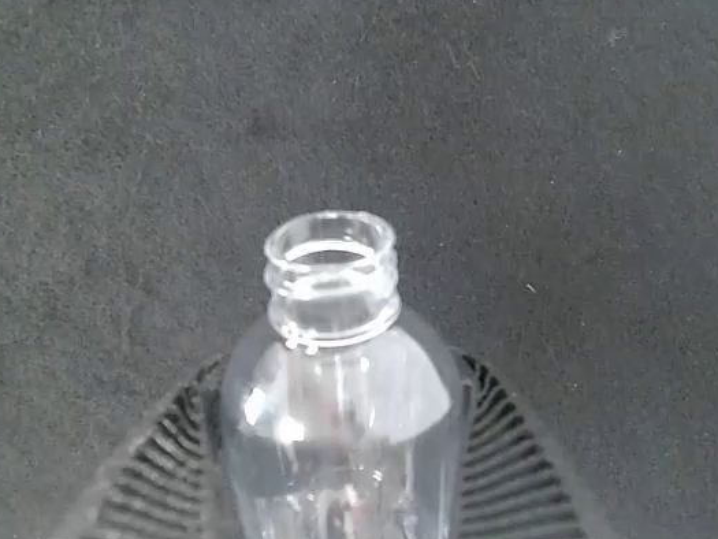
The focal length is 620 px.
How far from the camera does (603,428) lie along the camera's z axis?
20.1 cm

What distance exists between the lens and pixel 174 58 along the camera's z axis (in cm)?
19.9

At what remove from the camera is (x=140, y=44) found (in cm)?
19.9

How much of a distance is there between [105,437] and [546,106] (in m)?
0.178

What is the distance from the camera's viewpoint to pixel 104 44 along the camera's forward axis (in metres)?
0.199

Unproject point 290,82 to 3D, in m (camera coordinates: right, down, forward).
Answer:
(-0.021, -0.059, 0.197)

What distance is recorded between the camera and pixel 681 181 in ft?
0.650

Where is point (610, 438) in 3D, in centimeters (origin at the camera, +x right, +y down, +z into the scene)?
(8.2, 5.5, 20.2)

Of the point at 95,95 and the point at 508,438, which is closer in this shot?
the point at 508,438

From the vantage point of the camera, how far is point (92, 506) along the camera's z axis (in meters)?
0.086

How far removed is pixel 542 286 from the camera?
0.656ft

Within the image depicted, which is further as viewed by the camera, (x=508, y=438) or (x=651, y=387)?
(x=651, y=387)

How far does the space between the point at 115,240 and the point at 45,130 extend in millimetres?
41

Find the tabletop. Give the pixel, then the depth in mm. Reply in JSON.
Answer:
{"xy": [620, 170], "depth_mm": 198}

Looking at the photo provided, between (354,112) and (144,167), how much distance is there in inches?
2.72

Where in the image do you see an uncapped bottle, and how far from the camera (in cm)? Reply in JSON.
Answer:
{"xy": [335, 430], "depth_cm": 10.9}

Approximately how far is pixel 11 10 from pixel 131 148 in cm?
5.7

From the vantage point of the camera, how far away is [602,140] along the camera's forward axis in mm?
197
